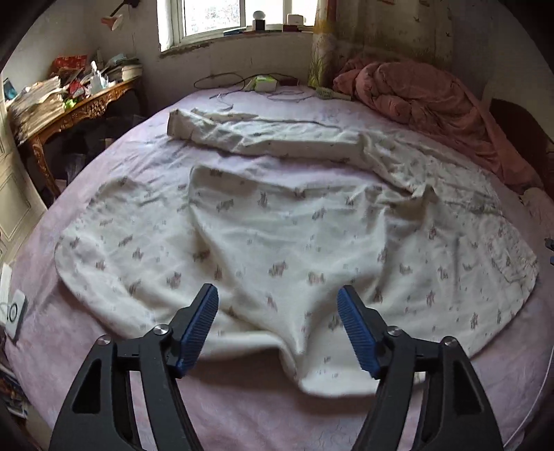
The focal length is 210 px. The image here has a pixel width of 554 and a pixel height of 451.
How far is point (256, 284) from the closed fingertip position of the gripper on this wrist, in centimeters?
7.4

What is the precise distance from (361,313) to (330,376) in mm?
108

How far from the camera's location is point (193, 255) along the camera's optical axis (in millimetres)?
222

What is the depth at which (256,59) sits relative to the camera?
0.886 m

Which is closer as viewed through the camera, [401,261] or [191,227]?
[401,261]

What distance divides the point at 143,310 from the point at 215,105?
0.787 metres

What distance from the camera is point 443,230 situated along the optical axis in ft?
0.853

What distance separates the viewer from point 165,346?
0.065 m

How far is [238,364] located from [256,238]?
0.135m

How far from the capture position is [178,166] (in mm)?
388

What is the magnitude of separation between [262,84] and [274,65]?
0.248 m

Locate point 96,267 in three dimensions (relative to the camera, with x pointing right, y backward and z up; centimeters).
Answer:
(-24.3, -21.0, -4.8)

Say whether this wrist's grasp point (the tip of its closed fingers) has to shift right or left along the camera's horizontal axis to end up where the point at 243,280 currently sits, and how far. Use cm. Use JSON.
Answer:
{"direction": "left", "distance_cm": 3.1}

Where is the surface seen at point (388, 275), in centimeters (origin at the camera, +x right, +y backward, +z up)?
(12.3, -20.9, -4.8)

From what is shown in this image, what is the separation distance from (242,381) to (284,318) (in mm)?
68

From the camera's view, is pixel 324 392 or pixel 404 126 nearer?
pixel 324 392

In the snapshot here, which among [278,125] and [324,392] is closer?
[324,392]

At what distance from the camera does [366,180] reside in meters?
0.351

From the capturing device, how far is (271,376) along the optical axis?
0.153 meters

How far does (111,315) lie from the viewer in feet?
0.540

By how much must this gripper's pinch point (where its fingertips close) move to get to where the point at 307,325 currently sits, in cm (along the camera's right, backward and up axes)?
(2.8, -4.4, -4.7)

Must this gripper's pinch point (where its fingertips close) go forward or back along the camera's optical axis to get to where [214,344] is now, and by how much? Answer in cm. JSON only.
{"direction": "forward", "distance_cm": 2.3}

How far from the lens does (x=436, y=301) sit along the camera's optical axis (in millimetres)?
180

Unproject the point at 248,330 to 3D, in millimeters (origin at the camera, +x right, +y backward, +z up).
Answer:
(-25, -174, -86)

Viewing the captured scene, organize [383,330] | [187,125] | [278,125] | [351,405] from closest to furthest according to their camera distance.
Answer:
[383,330] < [351,405] < [187,125] < [278,125]

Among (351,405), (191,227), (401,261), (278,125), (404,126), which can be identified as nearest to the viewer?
(351,405)

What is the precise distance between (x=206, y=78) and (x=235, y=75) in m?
0.179
